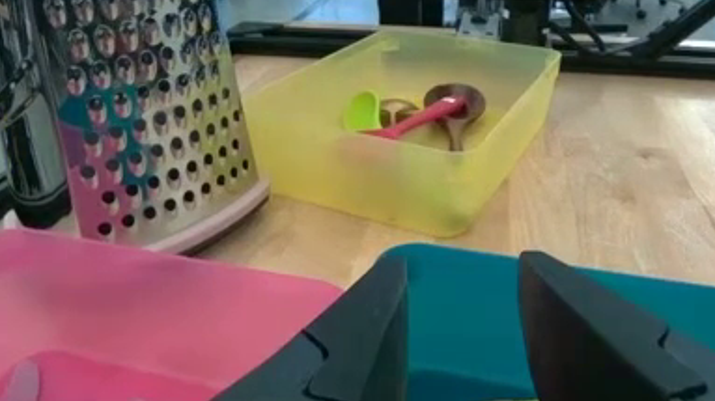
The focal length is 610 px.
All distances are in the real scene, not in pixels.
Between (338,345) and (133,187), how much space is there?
309 millimetres

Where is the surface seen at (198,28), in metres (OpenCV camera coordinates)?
(-0.091, -0.099, 0.350)

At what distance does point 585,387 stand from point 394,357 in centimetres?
2.5

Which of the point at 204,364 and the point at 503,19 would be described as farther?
the point at 503,19

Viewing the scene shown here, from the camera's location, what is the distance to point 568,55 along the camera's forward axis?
2.311ft

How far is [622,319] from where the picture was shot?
0.076 meters

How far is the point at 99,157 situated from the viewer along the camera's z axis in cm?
33.7

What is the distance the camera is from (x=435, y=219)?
1.307ft

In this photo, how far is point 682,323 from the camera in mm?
248

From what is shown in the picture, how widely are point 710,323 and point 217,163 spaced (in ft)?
0.933

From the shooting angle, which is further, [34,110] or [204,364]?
[34,110]

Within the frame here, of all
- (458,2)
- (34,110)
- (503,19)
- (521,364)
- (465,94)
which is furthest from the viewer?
(458,2)

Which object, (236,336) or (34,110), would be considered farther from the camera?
(34,110)

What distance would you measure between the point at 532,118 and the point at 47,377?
379 millimetres

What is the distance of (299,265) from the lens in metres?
0.379

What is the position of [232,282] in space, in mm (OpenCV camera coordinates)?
(-54, 36, 271)

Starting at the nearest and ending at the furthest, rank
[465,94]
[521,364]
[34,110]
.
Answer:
[521,364], [34,110], [465,94]

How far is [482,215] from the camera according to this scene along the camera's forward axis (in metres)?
0.423

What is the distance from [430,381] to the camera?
0.956 feet

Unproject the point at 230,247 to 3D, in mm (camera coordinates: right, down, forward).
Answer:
(-81, 29, 398)

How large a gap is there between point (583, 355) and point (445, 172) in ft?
0.986

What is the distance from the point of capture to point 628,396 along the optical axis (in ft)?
0.210

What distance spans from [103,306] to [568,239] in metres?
0.278
